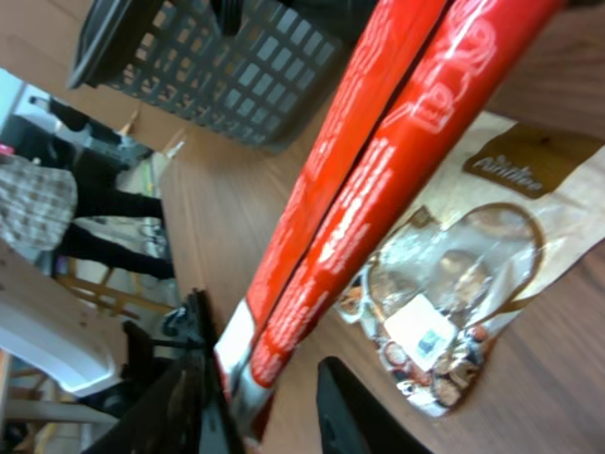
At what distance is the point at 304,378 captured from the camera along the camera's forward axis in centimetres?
41.9

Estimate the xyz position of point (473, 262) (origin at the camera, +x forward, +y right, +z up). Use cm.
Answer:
(31.6, 12.5, -2.7)

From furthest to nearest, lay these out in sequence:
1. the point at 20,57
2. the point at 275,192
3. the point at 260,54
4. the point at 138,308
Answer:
the point at 138,308 → the point at 20,57 → the point at 275,192 → the point at 260,54

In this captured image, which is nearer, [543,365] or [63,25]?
[543,365]

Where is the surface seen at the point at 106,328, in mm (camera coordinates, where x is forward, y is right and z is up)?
(372, -186, -97)

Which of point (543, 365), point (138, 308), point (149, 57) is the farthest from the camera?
point (138, 308)

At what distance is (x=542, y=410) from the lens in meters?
0.276

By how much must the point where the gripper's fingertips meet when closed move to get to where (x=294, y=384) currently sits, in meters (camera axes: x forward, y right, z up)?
(0.330, 0.000, -0.128)

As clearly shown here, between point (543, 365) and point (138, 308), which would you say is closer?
point (543, 365)

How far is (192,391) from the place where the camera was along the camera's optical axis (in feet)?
0.272

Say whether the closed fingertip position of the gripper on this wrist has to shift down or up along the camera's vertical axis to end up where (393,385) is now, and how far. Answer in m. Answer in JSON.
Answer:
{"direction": "down", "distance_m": 0.098}

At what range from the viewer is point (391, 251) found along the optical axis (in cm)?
38.2

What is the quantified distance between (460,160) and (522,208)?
0.072m

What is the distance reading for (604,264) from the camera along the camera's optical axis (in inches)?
11.11

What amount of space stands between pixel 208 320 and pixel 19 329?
0.940 feet

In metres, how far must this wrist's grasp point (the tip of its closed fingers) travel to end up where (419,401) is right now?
0.254

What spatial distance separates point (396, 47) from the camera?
7.1cm

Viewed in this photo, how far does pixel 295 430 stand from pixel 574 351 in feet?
0.824

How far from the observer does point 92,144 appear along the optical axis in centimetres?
366.4

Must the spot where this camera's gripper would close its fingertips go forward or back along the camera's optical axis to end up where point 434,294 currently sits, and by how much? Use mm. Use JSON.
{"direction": "forward", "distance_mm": 230}

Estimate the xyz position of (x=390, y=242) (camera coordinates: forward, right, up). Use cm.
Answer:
(38.5, 7.9, -1.4)

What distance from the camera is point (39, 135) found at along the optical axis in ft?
11.206

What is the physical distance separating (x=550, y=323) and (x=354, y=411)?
27.5 centimetres

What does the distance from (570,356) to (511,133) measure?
0.574 ft

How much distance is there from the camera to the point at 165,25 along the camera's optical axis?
15.61 inches

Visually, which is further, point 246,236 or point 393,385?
point 246,236

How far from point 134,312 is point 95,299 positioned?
216 mm
